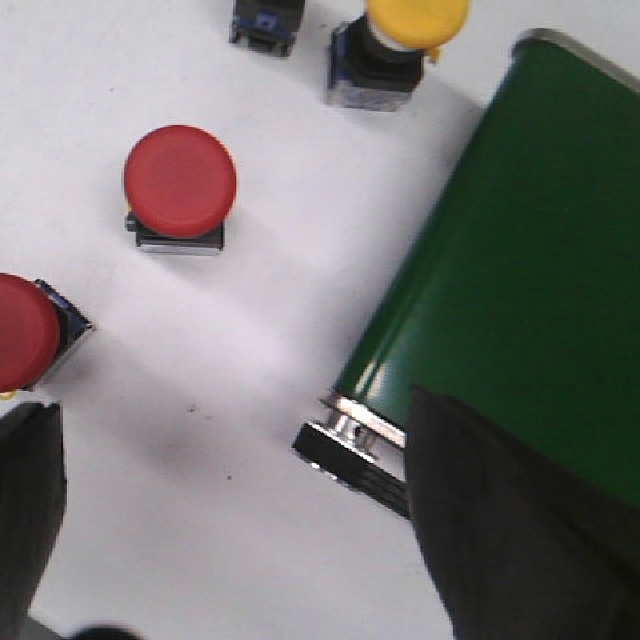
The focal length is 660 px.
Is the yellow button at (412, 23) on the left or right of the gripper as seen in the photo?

right

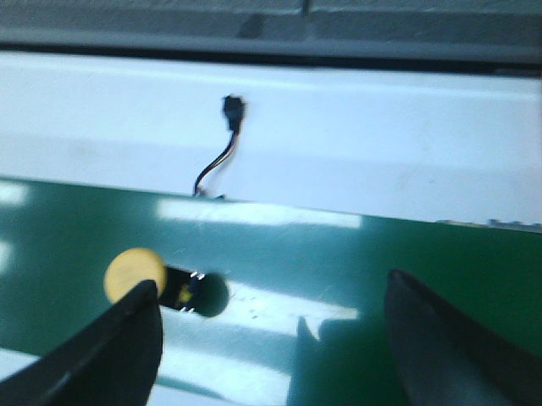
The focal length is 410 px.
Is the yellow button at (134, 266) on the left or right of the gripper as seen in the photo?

left

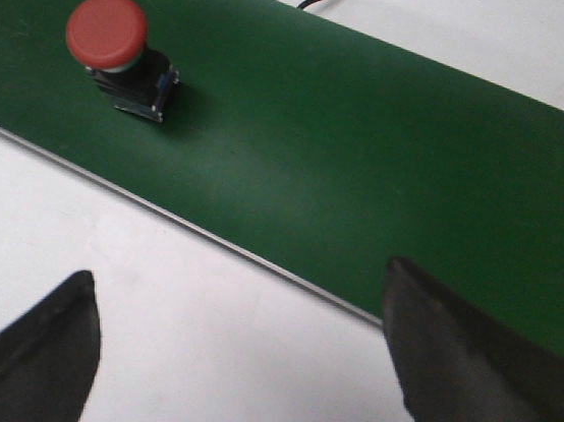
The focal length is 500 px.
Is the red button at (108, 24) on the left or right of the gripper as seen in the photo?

left

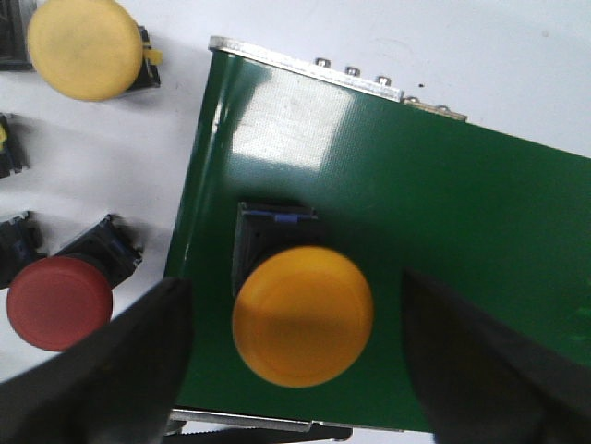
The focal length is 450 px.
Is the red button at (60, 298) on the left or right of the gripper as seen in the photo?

left

